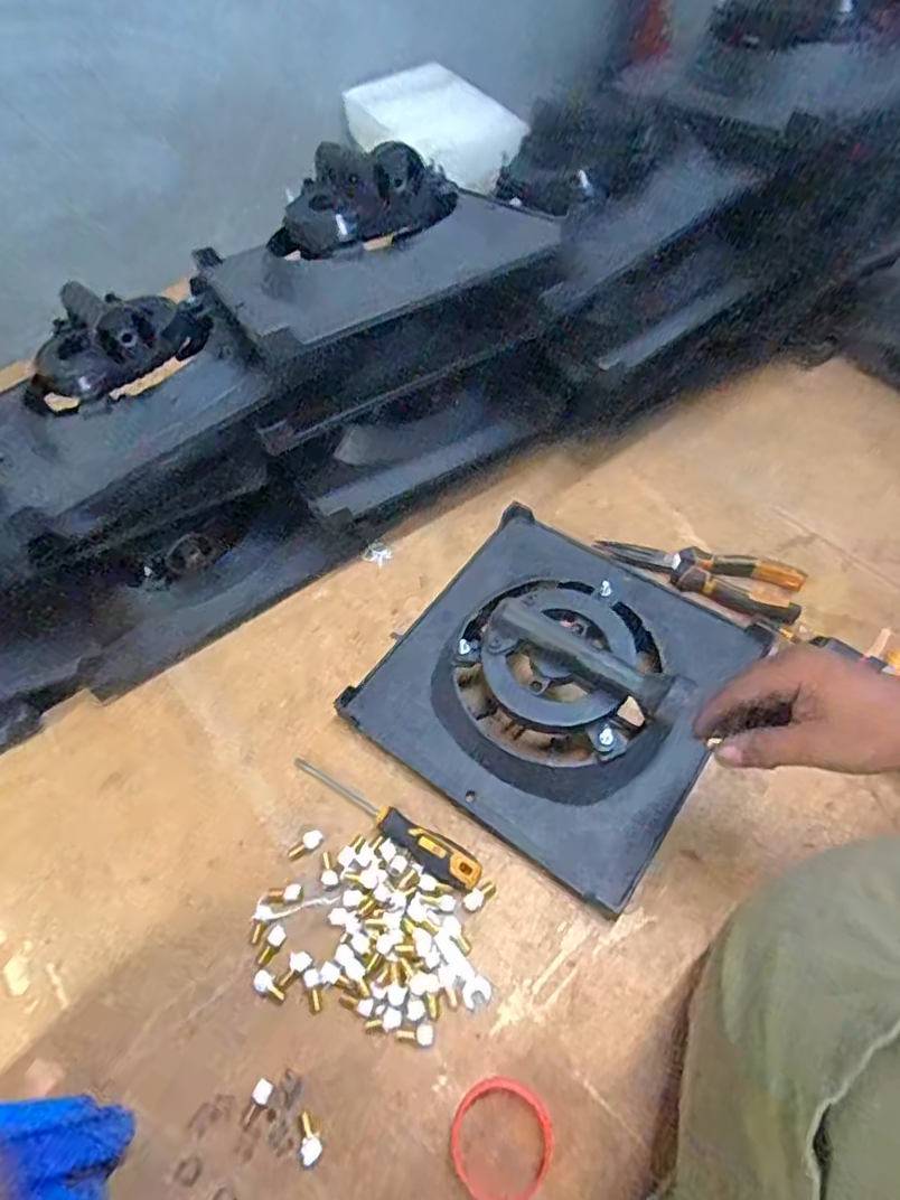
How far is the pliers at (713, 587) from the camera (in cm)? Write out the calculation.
Edges: (596, 541), (800, 616)
True span parallel to the image plane ≈ 22.9 cm
Span in the image = √((800 - 596)² + (616 - 541)²) = 217 px
Focal length ≈ 650 px
Distance = focal length · true span / span in the image = 650 · 22.9 / 217 = 68.6 cm
